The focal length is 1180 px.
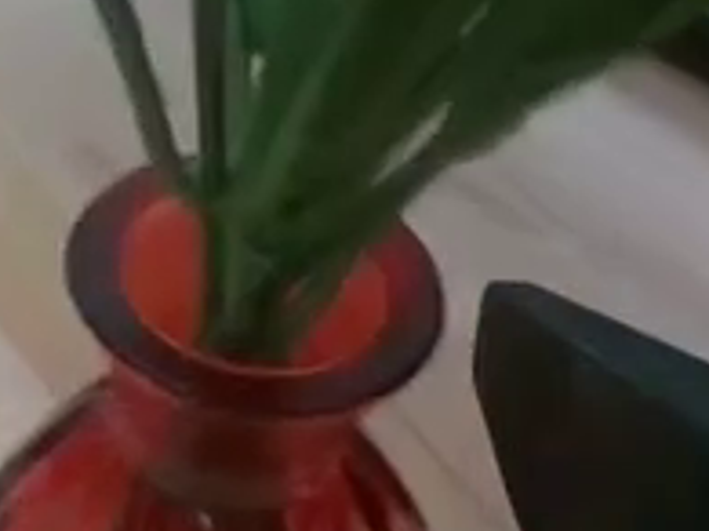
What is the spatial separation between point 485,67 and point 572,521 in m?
0.036

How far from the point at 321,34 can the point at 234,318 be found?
3.3 centimetres

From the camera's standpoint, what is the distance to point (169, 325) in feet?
0.382

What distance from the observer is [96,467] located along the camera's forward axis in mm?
129

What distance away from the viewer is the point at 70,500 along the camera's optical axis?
13.1cm

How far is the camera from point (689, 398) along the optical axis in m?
0.090

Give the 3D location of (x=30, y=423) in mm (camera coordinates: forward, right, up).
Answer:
(232, -64, -32)

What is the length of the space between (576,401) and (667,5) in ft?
0.101

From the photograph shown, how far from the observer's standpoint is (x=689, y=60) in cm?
38.4

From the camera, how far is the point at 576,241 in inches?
12.20

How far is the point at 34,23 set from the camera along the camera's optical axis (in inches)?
13.27

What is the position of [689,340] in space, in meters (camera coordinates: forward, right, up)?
(0.291, 0.071, -0.015)

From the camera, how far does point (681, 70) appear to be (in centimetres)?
38.0

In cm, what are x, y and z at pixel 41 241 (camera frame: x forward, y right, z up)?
(27.0, -7.3, 0.5)

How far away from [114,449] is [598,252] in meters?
0.200

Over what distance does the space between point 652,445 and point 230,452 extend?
0.043m

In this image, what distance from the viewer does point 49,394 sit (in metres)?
0.238

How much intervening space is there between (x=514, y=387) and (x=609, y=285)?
19.6 centimetres
